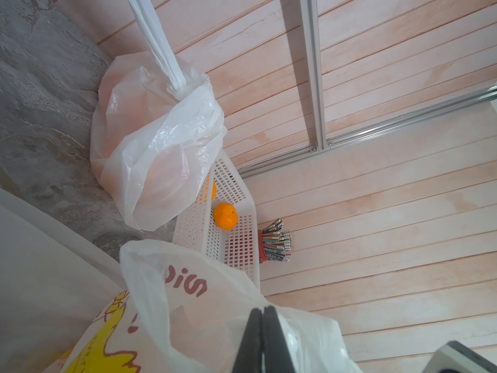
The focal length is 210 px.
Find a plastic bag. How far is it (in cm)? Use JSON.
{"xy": [158, 129], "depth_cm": 24.8}
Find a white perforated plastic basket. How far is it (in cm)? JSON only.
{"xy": [232, 246], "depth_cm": 61.9}
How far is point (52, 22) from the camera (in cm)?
30.6
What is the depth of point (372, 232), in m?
0.69
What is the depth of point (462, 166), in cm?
67.5
